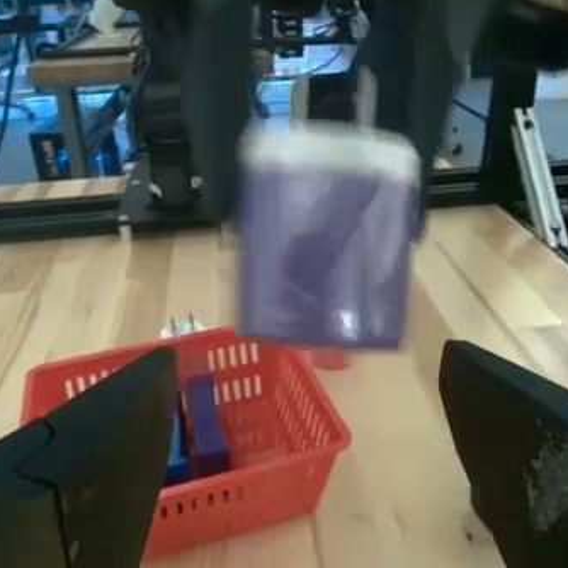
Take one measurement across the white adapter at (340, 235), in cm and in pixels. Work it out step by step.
Real size: about 3.2 cm
Endpoints: (236, 230), (414, 239)
Apparent size = sqrt((414 - 236)^2 + (239 - 230)^2) = 178 px
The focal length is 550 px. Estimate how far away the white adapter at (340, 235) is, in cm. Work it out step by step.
Distance = focal length * real size / apparent size = 550 * 3.2 / 178 = 9.9 cm
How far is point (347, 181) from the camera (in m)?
0.09
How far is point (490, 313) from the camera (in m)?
0.45
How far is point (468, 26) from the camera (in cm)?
12.1
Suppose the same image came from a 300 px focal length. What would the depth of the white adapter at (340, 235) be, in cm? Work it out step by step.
Distance = focal length * real size / apparent size = 300 * 3.2 / 178 = 5.4 cm
